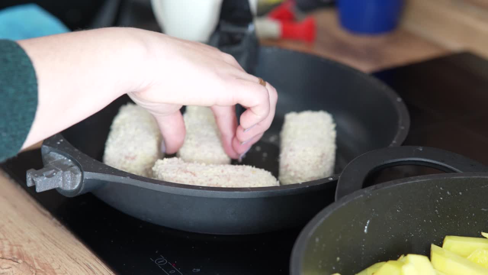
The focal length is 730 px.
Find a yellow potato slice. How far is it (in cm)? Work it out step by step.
Location: (419, 264)
Endpoints: (404, 256), (435, 271)
Apparent size = sqrt((435 - 404)^2 + (271 - 256)^2) = 34 px
Actual size: about 2.3 cm
Depth = focal length * actual size / apparent size = 730 * 2.3 / 34 = 49.4 cm
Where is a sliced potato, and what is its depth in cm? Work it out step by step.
Location: (372, 269)
Endpoints: (355, 274), (385, 262)
Apparent size = sqrt((385 - 355)^2 + (274 - 262)^2) = 32 px
Actual size: about 2.3 cm
Depth = focal length * actual size / apparent size = 730 * 2.3 / 32 = 52.5 cm
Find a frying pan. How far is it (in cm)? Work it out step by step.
Location: (238, 205)
Endpoints: (38, 191), (407, 114)
Apparent size = sqrt((407 - 38)^2 + (191 - 114)^2) = 377 px
Actual size: about 31.3 cm
Depth = focal length * actual size / apparent size = 730 * 31.3 / 377 = 60.6 cm
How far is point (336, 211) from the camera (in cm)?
47.5
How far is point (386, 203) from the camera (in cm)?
50.0
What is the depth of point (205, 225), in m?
0.598
